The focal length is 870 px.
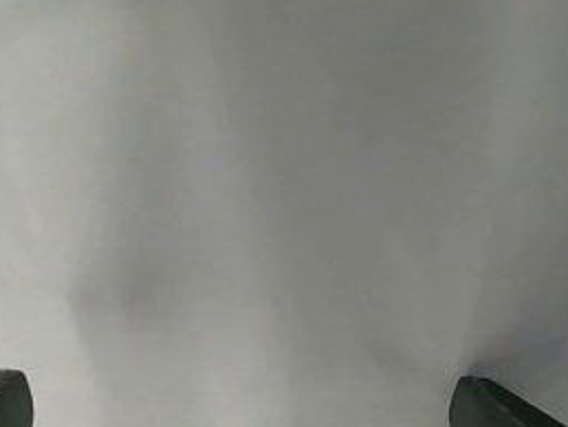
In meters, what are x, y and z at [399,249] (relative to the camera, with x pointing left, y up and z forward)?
(-0.019, -0.006, 0.144)

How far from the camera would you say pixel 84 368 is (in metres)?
0.176

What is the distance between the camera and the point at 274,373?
0.161 meters

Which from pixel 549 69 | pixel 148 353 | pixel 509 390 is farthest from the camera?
pixel 148 353

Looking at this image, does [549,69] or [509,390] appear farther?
[509,390]

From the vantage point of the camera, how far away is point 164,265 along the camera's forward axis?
160mm

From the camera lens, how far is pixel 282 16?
5.33 inches

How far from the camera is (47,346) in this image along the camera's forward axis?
0.176 meters

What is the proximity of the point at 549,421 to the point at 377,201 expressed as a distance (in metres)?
0.044

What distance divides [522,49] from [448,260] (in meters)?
0.035

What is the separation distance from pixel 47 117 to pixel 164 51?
0.027 meters

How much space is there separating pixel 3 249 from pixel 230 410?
5.5 cm

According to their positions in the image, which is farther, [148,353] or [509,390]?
[148,353]

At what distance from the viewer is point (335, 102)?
5.43 inches

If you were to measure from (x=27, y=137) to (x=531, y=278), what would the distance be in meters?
0.092

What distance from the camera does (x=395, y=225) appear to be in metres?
0.143

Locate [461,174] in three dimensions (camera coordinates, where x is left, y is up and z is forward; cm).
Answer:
(-2.7, 0.6, 13.6)

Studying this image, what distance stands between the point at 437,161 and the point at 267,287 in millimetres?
39

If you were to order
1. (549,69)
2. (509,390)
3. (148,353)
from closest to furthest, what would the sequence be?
(549,69), (509,390), (148,353)

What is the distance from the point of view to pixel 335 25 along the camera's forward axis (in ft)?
0.438

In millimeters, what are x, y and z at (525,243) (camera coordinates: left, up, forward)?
(-38, -5, 137)

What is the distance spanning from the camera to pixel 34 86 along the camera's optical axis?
15.4cm
